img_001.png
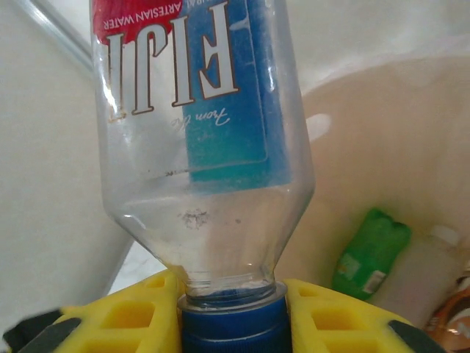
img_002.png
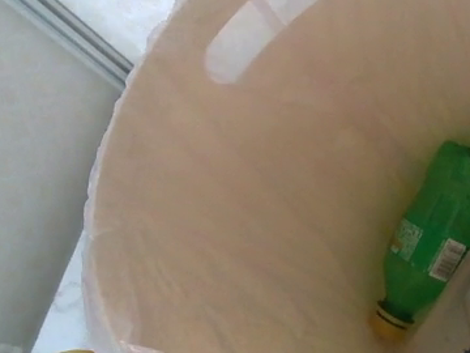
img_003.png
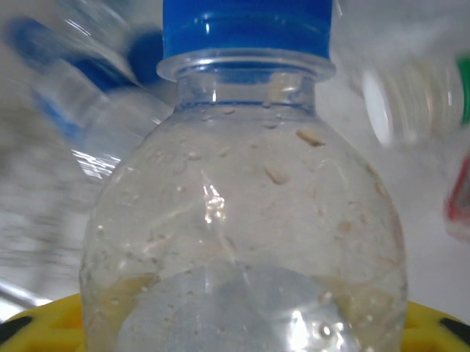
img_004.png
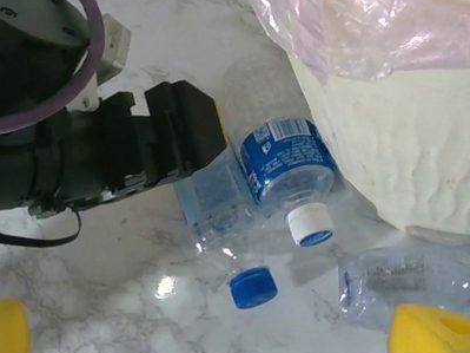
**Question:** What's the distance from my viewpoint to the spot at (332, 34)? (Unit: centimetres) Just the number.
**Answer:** 15.0

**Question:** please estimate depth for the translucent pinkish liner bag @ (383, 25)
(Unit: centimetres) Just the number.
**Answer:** 13.5

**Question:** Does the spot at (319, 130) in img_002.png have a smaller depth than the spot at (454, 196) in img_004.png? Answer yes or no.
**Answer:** No.

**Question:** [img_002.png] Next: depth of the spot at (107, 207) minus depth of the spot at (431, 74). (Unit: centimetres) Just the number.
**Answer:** -9.5

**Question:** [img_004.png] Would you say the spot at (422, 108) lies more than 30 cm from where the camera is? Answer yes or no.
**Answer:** No.

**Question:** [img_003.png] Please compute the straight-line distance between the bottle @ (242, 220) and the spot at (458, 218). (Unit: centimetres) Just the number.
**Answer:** 14.9

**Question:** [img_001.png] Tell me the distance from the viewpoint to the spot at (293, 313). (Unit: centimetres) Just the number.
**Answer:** 6.8

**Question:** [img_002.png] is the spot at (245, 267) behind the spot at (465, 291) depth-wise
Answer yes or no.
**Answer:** No.

